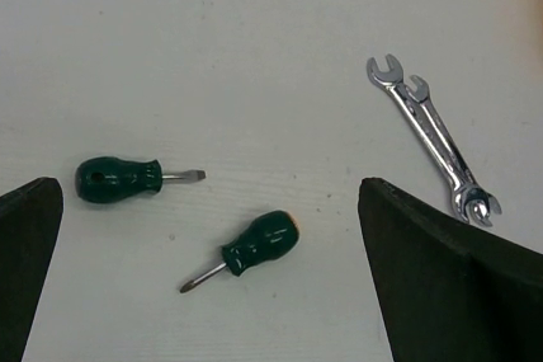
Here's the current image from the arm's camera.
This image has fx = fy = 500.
[request] quick check: the silver wrench at (468, 197) left or right of the tool tip
[reply] The silver wrench at (468, 197)? right.
[request] Relative to where the hand is now, is the green screwdriver at (104, 178) left or right?
[reply] That's left.
[request] Measured only along the gripper's pointing direction, how far away from the fingertips is the silver wrench at (468, 197)? (Unit: millimetres) A rough figure will do.
[reply] 148 millimetres more.
[request] Would the gripper still be short of the green screwdriver at (104, 178) after advancing 70 millimetres in the direction it points? Return a boolean.
[reply] True
